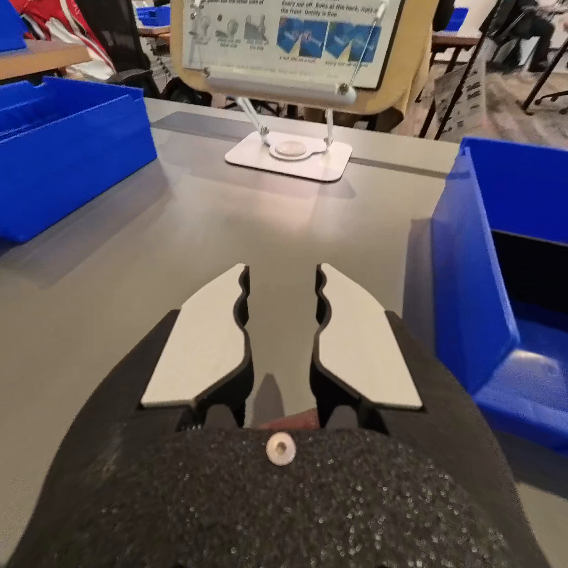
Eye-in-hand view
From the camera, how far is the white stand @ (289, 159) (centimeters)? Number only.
44.8
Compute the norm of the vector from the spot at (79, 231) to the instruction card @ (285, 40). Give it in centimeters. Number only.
36.8
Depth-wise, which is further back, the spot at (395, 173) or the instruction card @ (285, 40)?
spot at (395, 173)
